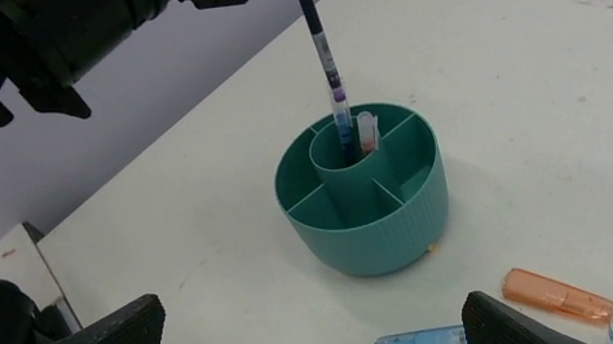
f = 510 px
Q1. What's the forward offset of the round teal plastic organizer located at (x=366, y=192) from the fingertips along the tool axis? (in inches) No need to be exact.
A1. 9 in

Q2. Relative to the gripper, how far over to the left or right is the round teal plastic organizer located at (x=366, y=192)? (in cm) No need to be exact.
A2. right 4 cm

